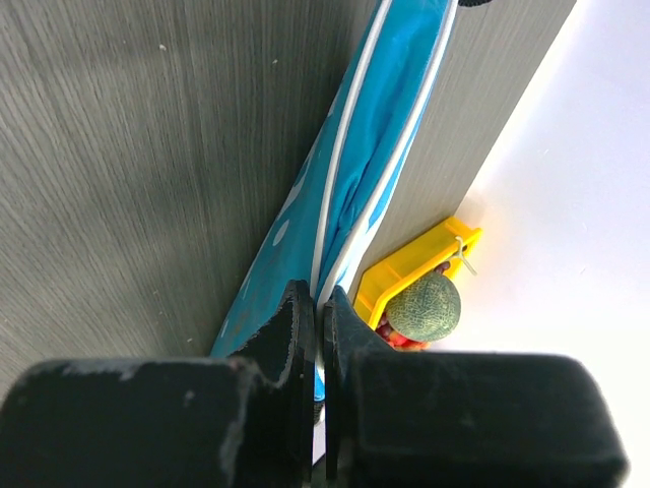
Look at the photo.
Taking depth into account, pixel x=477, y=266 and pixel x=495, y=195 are 164mm apart.
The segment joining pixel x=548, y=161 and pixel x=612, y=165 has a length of 81mm.
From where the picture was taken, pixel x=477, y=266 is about 780mm away.
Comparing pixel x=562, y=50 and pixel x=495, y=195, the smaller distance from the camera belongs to pixel x=562, y=50.
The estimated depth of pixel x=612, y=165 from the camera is 519mm.
